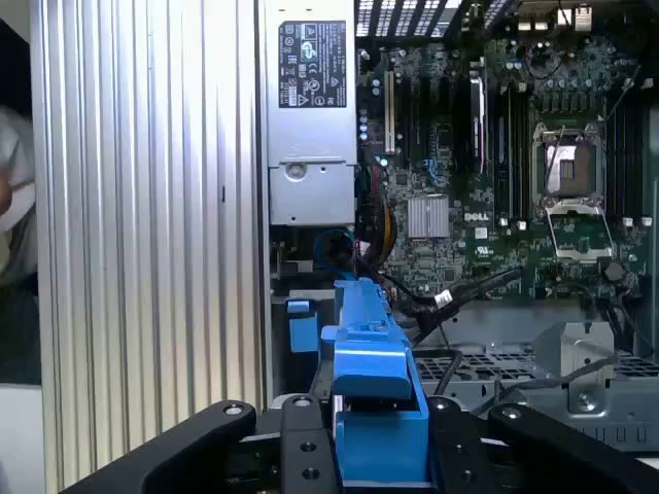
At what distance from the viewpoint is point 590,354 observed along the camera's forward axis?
367 mm

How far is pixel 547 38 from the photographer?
0.42m

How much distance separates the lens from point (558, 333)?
0.38 metres

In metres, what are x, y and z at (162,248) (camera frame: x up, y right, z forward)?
(0.003, -0.193, 0.467)

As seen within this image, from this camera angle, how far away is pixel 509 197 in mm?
429

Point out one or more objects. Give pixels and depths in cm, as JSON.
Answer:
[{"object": "grey perforated drive cage", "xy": [516, 369], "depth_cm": 39.8}]

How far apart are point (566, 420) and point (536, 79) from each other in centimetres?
34.4

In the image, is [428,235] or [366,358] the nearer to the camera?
[366,358]

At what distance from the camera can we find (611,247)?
438 mm

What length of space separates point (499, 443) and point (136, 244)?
1.500ft

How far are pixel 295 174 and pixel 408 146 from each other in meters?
0.18

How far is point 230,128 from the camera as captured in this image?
46.3 centimetres

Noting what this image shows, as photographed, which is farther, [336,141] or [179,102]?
[179,102]

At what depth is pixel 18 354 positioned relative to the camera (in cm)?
61.5

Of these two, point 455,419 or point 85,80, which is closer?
point 455,419

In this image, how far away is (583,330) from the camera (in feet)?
1.20

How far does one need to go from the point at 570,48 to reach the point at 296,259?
37.1 centimetres

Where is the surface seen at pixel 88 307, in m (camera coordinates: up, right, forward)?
(-0.066, -0.284, 0.473)
